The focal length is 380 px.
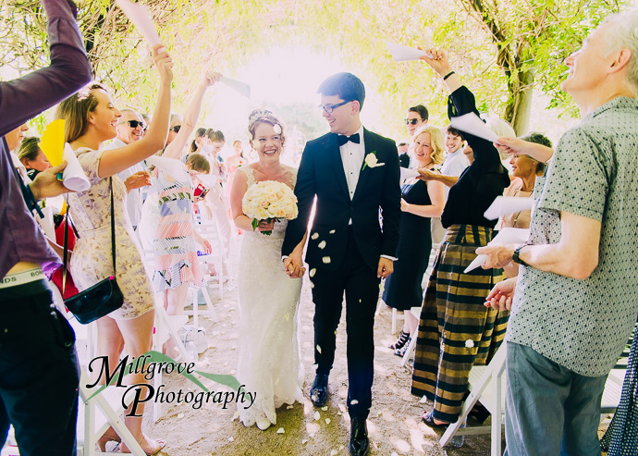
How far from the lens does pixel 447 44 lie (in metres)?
5.27

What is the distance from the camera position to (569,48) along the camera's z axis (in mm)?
3967

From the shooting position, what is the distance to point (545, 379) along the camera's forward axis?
1373 mm

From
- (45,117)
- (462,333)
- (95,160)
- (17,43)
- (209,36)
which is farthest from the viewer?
(209,36)

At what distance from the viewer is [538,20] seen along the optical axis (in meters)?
4.29

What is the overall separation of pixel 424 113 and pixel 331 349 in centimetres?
318

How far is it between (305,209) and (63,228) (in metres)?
1.58

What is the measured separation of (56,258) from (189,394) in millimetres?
2225

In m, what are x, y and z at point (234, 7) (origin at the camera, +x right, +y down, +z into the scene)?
(-1.23, -3.21, 5.50)

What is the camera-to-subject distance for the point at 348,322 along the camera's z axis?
2662 millimetres

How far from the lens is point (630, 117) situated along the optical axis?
1230 millimetres

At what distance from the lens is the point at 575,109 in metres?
4.81

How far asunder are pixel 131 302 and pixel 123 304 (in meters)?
0.05

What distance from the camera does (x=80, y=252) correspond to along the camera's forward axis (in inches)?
83.0

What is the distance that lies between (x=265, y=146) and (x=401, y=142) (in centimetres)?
442

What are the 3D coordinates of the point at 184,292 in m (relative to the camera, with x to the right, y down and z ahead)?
(-1.37, 0.66, 3.83)

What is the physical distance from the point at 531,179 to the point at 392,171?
964 millimetres

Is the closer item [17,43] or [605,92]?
[605,92]

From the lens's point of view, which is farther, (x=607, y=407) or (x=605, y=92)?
(x=607, y=407)

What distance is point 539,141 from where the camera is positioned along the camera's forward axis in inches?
99.1

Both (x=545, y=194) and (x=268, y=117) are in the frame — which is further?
(x=268, y=117)

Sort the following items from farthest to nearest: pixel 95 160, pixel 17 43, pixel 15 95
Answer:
pixel 17 43 → pixel 95 160 → pixel 15 95

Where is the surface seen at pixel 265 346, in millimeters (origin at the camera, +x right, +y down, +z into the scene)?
(-401, 892, 2840)
